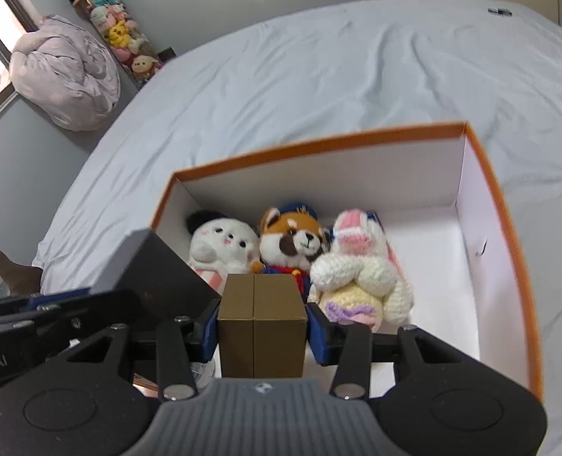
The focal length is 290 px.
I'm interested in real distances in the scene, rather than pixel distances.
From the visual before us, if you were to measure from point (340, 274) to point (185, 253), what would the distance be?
172 mm

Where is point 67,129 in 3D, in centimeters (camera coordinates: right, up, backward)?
(-123.0, 59.4, -128.8)

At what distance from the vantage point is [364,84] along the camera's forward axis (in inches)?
18.18

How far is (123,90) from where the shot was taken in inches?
65.47

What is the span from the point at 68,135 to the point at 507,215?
1.882 meters

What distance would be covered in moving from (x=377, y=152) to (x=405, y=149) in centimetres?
2.5

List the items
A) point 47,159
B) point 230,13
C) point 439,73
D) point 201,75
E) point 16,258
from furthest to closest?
point 230,13 → point 47,159 → point 16,258 → point 201,75 → point 439,73

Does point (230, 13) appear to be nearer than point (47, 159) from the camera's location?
No

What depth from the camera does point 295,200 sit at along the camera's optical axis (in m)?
0.303

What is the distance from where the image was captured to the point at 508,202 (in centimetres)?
26.1

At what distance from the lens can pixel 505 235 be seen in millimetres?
151

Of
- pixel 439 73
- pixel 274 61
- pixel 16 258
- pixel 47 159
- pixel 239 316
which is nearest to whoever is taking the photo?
pixel 239 316

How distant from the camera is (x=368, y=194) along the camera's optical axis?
0.286 meters

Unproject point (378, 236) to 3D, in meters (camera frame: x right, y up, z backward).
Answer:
(0.076, -0.006, -0.217)

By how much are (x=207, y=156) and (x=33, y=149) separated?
4.465 ft

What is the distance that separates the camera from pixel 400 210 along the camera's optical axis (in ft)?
0.983

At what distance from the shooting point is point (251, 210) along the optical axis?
32.2 centimetres

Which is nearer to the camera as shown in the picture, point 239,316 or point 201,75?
point 239,316

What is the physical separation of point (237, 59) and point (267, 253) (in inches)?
28.20

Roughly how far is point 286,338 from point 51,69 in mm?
1767

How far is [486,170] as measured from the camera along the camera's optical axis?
17.3 centimetres

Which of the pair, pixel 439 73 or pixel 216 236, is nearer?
pixel 216 236

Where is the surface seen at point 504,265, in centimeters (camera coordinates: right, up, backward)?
(15.1, -2.3, -15.3)
